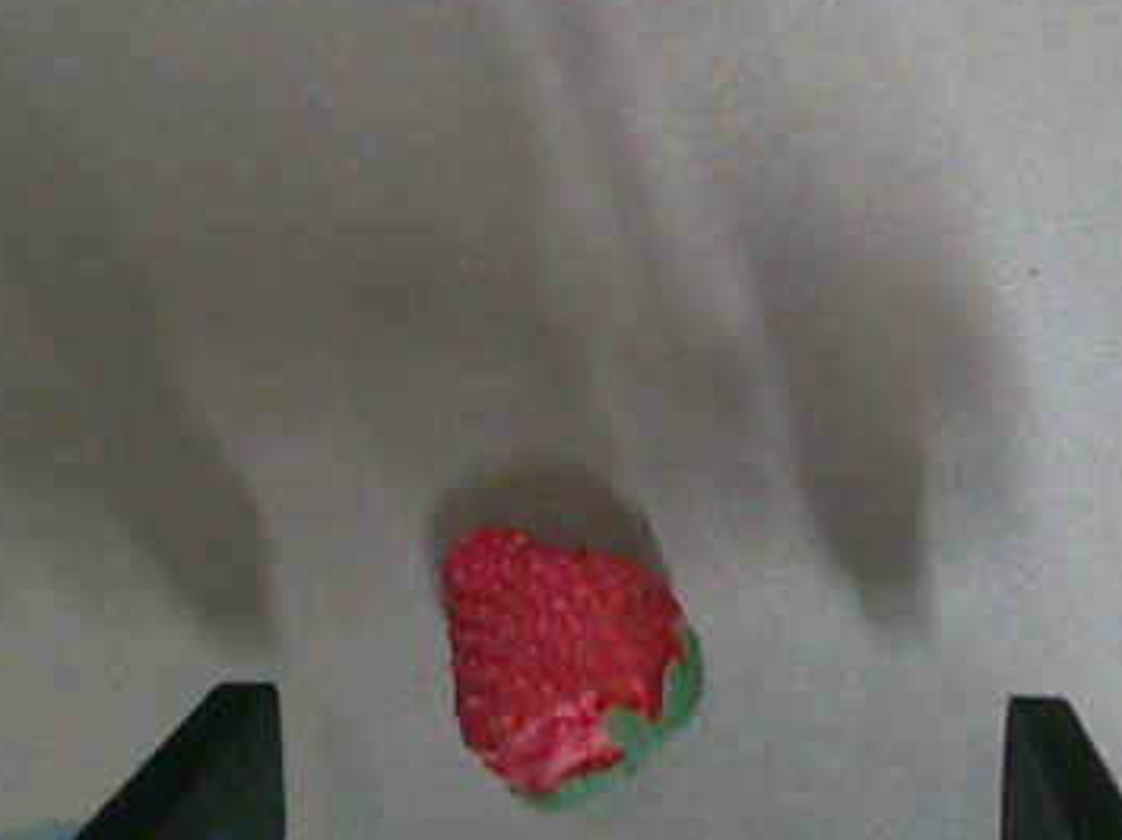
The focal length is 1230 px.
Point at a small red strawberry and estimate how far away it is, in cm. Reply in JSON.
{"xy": [575, 651], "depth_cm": 14.6}
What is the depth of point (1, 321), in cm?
15.4
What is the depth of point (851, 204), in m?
0.158
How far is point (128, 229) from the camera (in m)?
0.153
